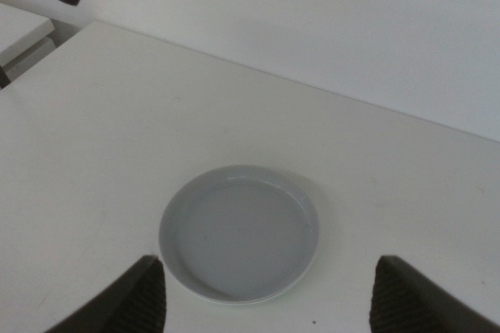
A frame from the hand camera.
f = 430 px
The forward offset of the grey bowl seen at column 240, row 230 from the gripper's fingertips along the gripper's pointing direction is 35.9 centimetres.
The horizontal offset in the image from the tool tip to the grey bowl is 1.7 centimetres left.
